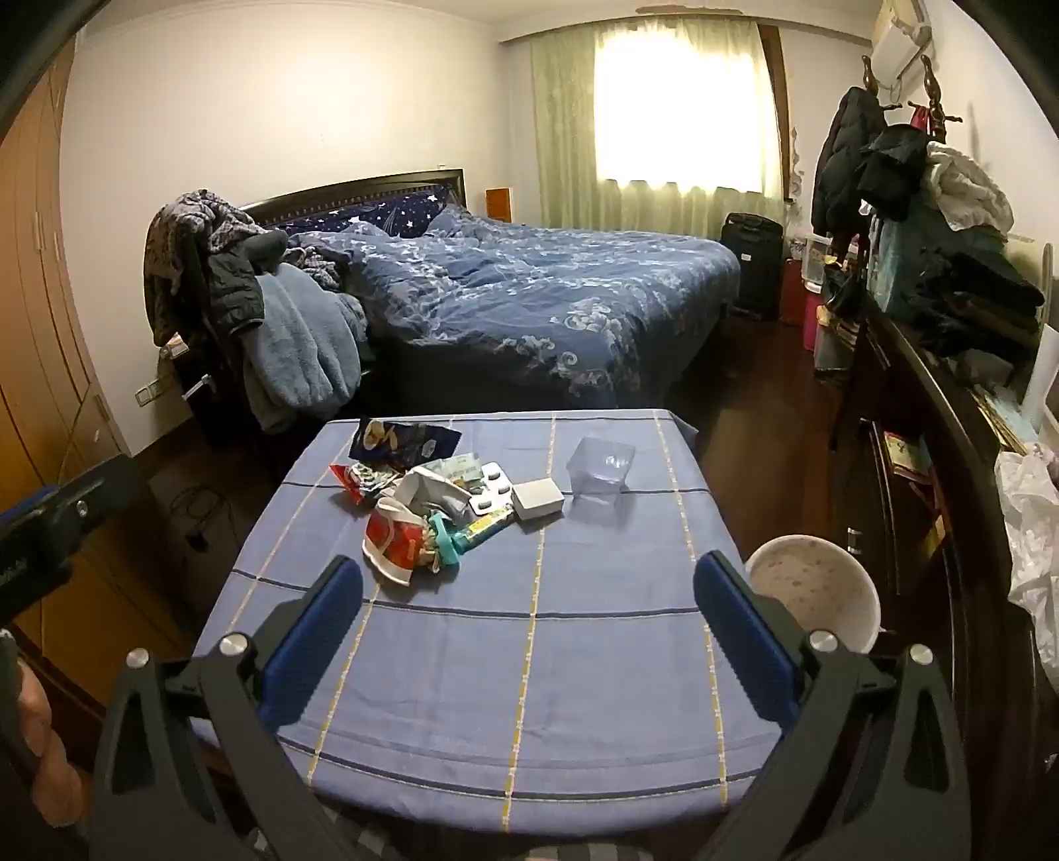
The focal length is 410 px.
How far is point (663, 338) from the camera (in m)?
0.96
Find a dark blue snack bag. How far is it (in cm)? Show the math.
Position in the image: (401, 441)
Edges: (351, 442), (454, 451)
Span in the image = sqrt((454 - 351)^2 + (451 - 442)^2) = 103 px
True span ≈ 13.4 cm
Depth = focal length * true span / span in the image = 410 * 13.4 / 103 = 53.3 cm
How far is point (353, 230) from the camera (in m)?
1.58
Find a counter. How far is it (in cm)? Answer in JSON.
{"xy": [596, 676], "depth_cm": 28.9}
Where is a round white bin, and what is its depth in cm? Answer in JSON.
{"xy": [818, 593], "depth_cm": 48.3}
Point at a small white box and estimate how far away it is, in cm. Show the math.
Position in the image: (538, 499)
Edges: (512, 504), (563, 494)
Span in the image = sqrt((563 - 512)^2 + (504 - 494)^2) = 52 px
True span ≈ 5.7 cm
Depth = focal length * true span / span in the image = 410 * 5.7 / 52 = 44.9 cm
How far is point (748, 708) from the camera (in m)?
0.24
